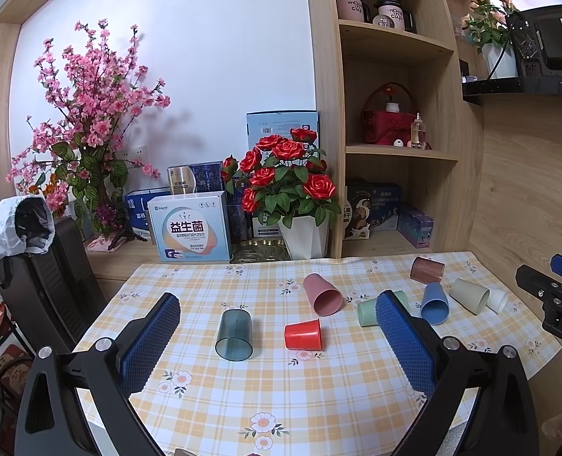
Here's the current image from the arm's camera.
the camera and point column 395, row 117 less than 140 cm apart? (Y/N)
Y
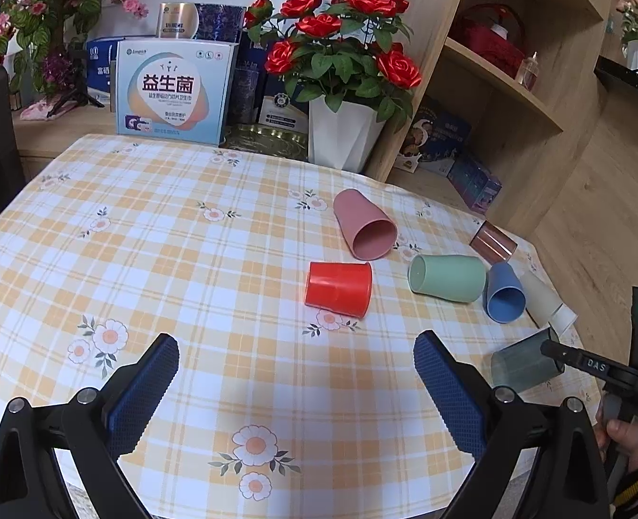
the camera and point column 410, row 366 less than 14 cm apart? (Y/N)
N
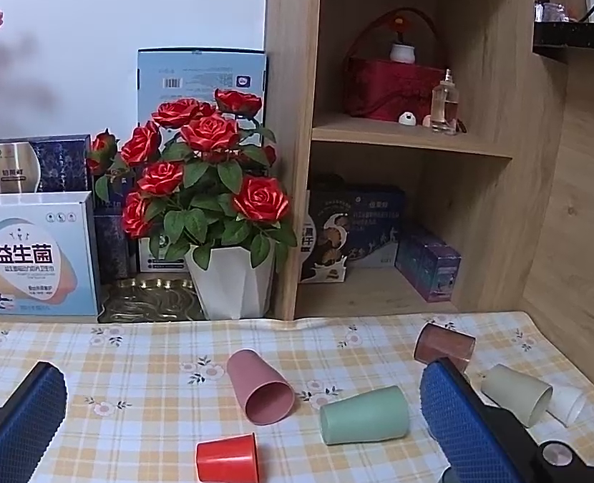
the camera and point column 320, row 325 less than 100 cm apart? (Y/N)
Y
